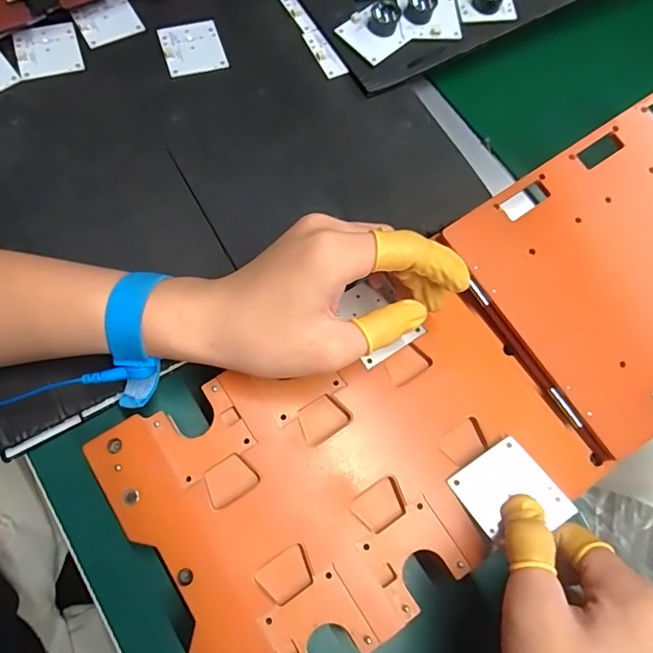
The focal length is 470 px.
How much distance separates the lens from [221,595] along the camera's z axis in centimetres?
22.8

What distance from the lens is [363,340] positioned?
0.229m

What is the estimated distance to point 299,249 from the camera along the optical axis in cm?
21.4

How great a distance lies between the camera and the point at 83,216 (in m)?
0.305

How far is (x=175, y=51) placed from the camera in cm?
35.2

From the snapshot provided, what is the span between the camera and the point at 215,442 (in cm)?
25.2

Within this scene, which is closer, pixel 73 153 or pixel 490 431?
pixel 490 431

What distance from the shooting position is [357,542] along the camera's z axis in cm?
24.4

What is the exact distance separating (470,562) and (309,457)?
0.325 feet

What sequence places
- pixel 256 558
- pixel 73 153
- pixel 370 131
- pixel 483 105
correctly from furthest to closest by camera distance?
pixel 483 105
pixel 370 131
pixel 73 153
pixel 256 558

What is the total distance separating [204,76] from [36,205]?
0.155 meters

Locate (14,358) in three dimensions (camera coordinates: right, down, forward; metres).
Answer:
(-0.173, 0.018, 0.248)

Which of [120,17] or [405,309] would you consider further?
[120,17]

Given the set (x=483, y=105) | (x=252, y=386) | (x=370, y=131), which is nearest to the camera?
(x=252, y=386)

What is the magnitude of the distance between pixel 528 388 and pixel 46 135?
354 millimetres

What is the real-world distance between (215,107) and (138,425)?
23.6cm

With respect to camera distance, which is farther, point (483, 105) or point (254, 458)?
point (483, 105)

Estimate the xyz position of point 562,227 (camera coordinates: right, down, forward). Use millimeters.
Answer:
(139, -59, 289)

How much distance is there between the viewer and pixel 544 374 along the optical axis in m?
0.274

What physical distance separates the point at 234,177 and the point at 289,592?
264 millimetres

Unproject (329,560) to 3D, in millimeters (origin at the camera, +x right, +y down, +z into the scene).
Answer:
(1, 120, 240)

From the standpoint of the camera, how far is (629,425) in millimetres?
266

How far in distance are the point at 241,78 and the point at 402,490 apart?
312mm
